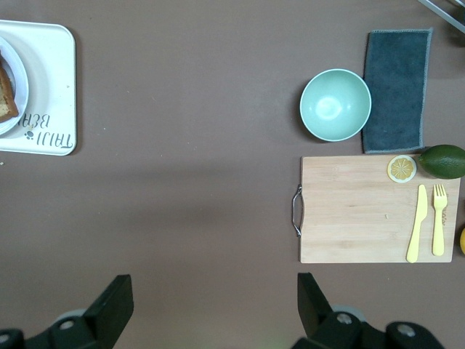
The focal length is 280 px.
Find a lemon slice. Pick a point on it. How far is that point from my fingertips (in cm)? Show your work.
Where the fingertips would meet: pixel (215, 278), depth ≈ 16.4 cm
Lemon slice: pixel (402, 166), depth ≈ 58.0 cm
Ahead = object depth - fingertip depth = 58.0 - 16.4 = 41.6 cm
Right of the fingertips ≈ 36.1 cm
Down from the fingertips ≈ -7.8 cm
Straight-line distance = √(ahead² + right² + down²) = √(41.6² + 36.1² + (-7.8)²) = 55.6 cm
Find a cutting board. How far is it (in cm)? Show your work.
Position in the image: (359, 214)
Edge pixels: (379, 155), (379, 262)
Size in the image = 262 - 155 = 107 px
True size ≈ 23.6 cm
Distance = focal length × true size / size in the image = 280 × 23.6 / 107 = 61.8 cm
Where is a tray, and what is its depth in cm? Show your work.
Position in the image: (46, 46)
Edge pixels: (38, 23), (38, 153)
Size in the image = 153 - 23 = 130 px
True size ≈ 26.8 cm
Distance = focal length × true size / size in the image = 280 × 26.8 / 130 = 57.7 cm
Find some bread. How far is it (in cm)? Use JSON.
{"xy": [9, 109], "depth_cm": 55.7}
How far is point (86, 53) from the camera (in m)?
0.579
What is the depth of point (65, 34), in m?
0.571
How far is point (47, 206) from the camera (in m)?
0.632
